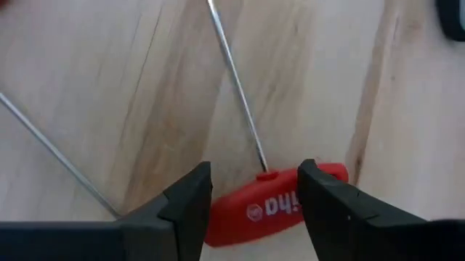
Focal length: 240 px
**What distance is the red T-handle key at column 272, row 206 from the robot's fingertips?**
Distance is 17mm.

